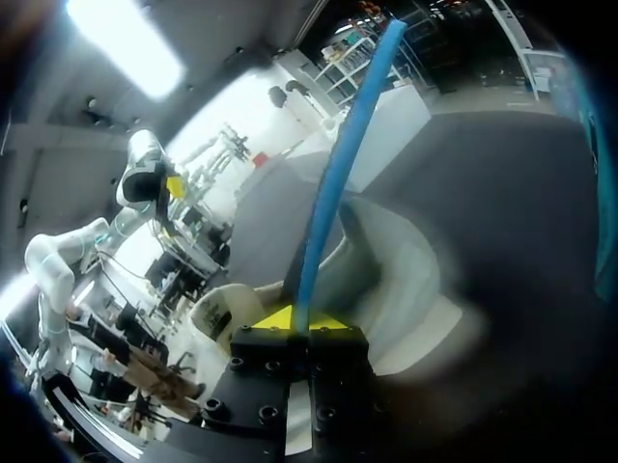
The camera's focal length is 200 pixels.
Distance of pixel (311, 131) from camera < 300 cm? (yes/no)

No

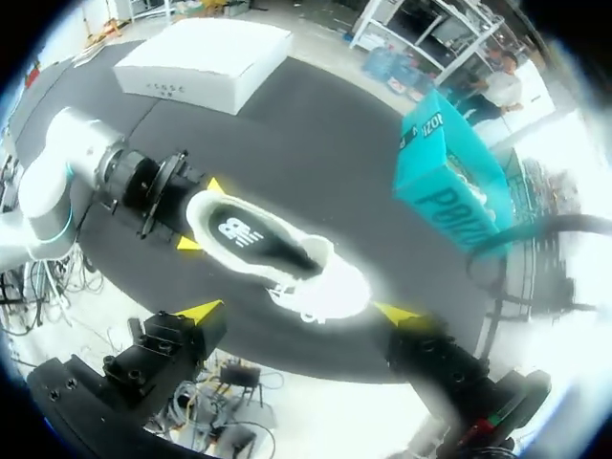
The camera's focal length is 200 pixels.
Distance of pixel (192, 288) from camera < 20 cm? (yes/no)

No

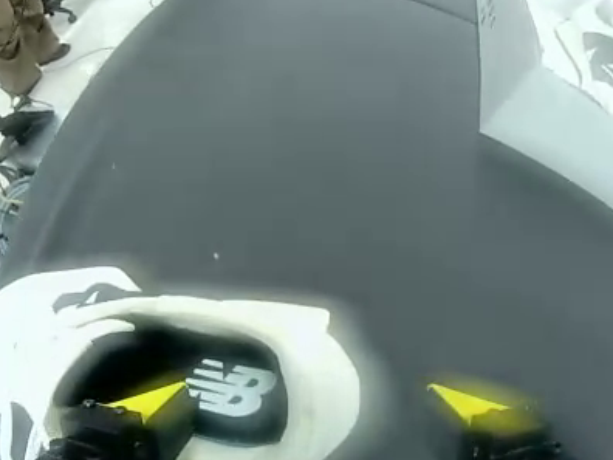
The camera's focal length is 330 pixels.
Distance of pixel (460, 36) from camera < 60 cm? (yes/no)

Yes

